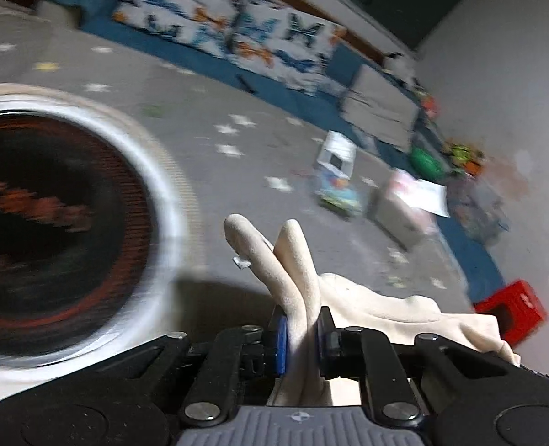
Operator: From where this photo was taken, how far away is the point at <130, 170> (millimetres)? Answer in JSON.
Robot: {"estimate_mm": 288}
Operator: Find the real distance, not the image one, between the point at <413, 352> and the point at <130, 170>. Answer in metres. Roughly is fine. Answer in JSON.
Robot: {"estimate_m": 0.28}
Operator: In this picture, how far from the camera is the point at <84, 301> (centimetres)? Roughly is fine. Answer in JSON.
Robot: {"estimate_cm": 19}
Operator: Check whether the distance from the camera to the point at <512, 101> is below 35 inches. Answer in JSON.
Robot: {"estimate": false}
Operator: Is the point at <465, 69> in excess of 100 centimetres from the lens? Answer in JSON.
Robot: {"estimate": true}
